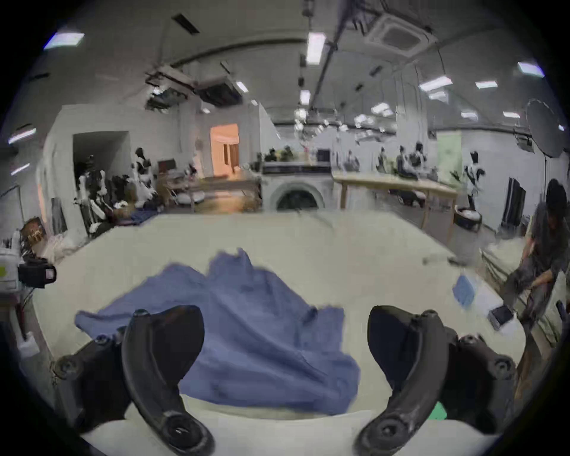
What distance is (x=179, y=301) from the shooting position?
1.105 ft

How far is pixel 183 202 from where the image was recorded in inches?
138.29

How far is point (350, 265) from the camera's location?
0.490 metres

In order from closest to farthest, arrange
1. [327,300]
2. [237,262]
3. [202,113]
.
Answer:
1. [327,300]
2. [237,262]
3. [202,113]

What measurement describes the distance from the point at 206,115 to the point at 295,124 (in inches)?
153.95

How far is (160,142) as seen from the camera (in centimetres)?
407.2

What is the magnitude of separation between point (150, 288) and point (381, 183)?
1.597 metres

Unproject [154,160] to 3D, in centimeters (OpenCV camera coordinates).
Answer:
(-408.1, -211.6, 397.2)

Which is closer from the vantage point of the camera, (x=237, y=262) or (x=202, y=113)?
(x=237, y=262)

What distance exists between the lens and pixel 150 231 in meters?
0.753

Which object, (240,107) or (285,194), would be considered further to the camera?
(240,107)

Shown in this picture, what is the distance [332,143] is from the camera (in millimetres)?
6893

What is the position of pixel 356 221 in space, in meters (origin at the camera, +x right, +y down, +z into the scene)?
(0.370, -0.034, 0.824)

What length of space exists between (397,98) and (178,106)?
8116 mm

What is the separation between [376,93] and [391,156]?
3188 mm

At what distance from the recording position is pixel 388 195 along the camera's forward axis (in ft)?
13.911

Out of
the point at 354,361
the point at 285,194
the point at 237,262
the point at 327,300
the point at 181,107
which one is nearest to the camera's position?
the point at 354,361

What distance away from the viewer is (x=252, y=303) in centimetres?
34.0

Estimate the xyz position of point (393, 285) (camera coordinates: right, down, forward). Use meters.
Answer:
(0.303, 0.159, 0.391)

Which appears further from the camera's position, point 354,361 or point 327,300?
point 327,300

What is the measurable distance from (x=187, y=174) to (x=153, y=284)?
3.646 metres

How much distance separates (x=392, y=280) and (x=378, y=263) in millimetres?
86

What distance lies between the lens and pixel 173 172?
15.140ft
